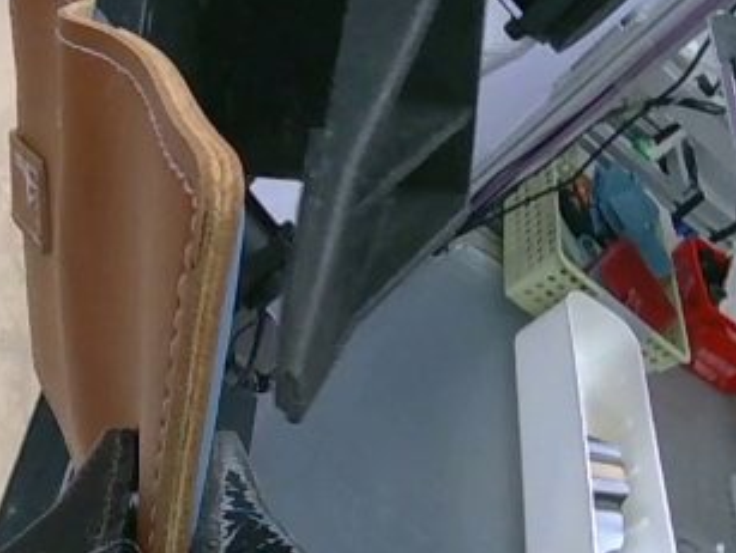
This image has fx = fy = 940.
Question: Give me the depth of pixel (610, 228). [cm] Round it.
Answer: 113 cm

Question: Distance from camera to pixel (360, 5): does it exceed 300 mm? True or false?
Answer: false

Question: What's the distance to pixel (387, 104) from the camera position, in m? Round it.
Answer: 0.16 m

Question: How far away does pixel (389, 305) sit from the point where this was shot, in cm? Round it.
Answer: 91 cm

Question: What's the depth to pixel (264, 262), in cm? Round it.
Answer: 64 cm

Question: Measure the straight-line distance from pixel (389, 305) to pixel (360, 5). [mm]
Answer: 753 mm

